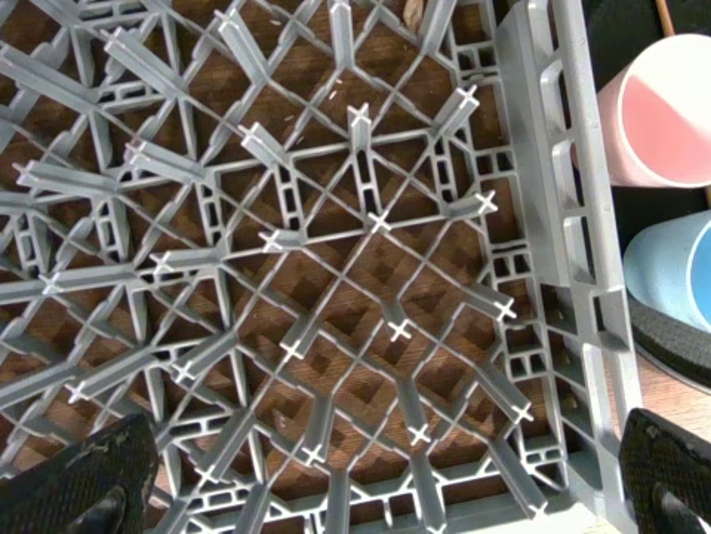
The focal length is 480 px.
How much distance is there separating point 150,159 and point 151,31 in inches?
3.65

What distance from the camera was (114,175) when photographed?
31.0 cm

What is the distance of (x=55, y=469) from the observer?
0.074 meters

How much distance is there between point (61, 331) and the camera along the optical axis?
0.323 metres

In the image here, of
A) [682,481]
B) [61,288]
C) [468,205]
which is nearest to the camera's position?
[682,481]

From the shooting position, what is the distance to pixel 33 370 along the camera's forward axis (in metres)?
0.323

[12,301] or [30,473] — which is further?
[12,301]

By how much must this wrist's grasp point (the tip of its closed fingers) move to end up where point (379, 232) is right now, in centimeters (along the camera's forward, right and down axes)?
(21.8, 1.0, -5.7)

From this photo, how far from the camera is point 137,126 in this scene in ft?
1.032

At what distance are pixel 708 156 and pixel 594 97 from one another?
0.080m

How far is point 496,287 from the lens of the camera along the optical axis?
316 mm

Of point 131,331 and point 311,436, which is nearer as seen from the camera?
point 311,436

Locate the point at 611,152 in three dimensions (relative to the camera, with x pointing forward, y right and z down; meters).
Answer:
(0.242, 0.134, -0.060)

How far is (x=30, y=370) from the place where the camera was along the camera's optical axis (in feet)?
1.060

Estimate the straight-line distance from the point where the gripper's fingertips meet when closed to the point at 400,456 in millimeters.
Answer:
248

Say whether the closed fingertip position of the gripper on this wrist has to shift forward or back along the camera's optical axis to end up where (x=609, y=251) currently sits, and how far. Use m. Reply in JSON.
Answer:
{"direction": "forward", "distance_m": 0.128}

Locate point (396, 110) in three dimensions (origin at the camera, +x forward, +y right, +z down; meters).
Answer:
(0.309, 0.027, -0.101)

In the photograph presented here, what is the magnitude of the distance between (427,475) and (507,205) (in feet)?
0.589

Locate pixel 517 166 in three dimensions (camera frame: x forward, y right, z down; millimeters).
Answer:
(303, 105, -65)

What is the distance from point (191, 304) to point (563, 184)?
24.0 centimetres

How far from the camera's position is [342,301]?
321 mm

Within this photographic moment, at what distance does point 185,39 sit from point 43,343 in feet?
0.705

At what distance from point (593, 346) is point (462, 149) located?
0.144 metres

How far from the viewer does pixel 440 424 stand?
32.0cm

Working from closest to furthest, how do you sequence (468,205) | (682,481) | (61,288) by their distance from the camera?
(682,481) → (468,205) → (61,288)

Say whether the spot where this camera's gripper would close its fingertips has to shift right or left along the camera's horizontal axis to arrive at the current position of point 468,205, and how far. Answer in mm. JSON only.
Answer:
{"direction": "right", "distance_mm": 60}
